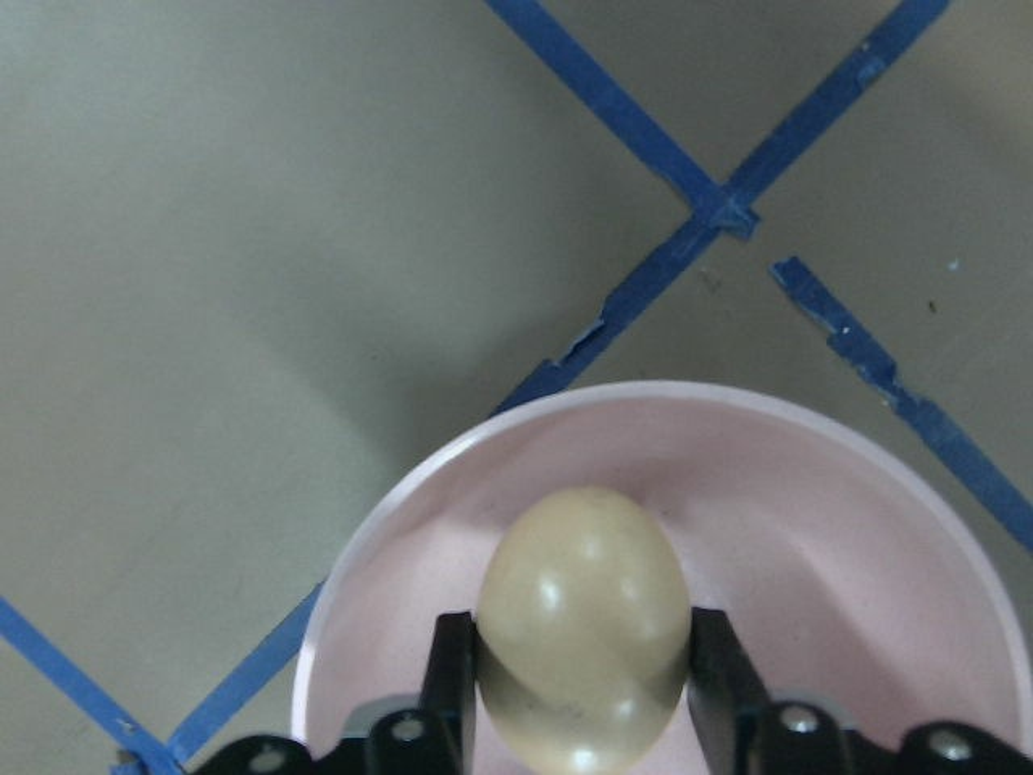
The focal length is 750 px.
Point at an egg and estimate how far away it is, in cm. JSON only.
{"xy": [583, 606], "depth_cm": 14.0}
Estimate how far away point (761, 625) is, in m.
0.20
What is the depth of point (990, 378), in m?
0.20
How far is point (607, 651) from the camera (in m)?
0.14
